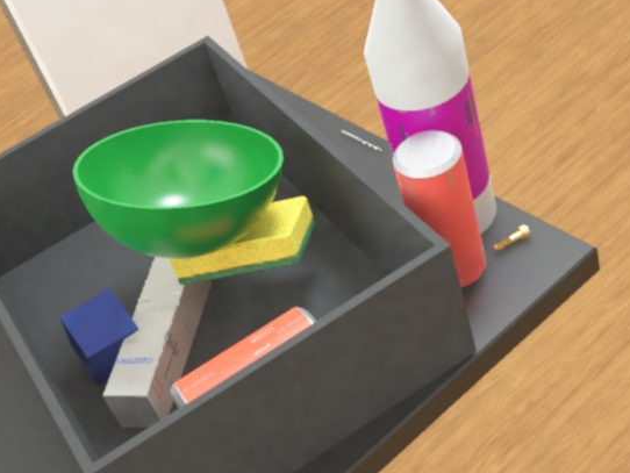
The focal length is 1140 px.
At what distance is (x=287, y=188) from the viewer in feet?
3.575

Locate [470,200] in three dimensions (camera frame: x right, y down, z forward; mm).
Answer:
(122, -28, 898)

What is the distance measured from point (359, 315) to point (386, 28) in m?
0.218

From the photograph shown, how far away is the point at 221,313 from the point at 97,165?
0.557ft

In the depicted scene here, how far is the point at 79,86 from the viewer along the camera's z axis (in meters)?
2.316

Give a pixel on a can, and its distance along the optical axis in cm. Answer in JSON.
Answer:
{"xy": [442, 196], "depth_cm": 87.3}

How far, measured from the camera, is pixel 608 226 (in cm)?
223.8

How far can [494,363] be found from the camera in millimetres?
914

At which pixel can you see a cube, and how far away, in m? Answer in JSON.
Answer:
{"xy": [99, 332], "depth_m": 0.937}

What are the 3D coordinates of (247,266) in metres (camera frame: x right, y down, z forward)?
(-0.055, 0.025, 0.924)

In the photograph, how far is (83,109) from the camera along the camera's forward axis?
1.063 meters

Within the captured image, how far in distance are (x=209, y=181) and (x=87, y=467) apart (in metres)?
0.306

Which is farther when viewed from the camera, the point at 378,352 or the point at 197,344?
the point at 197,344

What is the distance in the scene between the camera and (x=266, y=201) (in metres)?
0.880

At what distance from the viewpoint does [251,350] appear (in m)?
0.863

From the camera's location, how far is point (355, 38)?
2914 millimetres

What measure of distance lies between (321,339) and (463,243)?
0.570 ft

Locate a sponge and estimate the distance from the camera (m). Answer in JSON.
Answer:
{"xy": [256, 245], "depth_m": 0.912}

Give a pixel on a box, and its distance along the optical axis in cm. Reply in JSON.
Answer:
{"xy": [155, 348], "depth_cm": 92.3}
